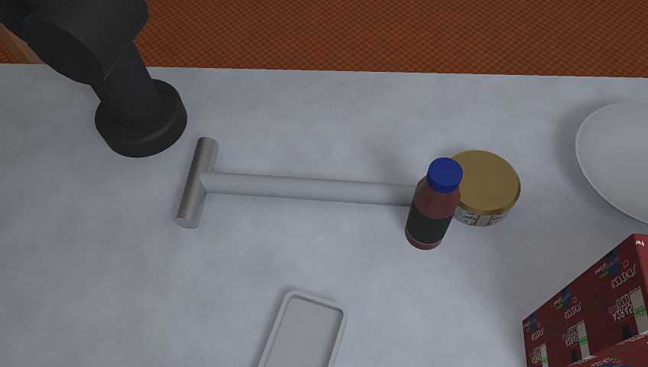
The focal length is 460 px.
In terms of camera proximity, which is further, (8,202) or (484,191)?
(8,202)

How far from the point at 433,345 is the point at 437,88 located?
0.34 m

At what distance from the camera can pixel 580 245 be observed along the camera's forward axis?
0.50m

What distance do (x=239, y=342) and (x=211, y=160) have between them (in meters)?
0.21

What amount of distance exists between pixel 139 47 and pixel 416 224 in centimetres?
161.3

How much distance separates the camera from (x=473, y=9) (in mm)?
1808

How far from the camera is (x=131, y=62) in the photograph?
0.50 meters

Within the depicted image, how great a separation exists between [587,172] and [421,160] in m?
0.19

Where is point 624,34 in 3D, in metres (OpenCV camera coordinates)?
(1.109, -0.551, 1.712)

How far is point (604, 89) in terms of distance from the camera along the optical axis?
0.61m

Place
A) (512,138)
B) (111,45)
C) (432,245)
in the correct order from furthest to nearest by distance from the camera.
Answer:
(512,138) → (432,245) → (111,45)

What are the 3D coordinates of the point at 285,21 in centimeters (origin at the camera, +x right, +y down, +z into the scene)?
(-15.0, -63.2, 180.7)

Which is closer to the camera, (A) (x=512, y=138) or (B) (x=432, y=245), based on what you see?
(B) (x=432, y=245)

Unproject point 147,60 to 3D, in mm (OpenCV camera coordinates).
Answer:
(-655, -454, 1717)

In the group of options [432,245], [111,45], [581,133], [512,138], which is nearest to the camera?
[111,45]

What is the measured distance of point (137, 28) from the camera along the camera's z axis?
1.584 feet

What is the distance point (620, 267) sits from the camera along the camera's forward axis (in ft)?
0.98

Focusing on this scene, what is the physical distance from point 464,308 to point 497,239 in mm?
89

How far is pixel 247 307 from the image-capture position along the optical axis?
0.48m

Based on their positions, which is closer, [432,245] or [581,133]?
[432,245]

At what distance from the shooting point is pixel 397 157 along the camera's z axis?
1.866 ft

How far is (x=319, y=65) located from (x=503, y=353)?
1.38 meters

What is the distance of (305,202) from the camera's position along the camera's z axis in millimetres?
540
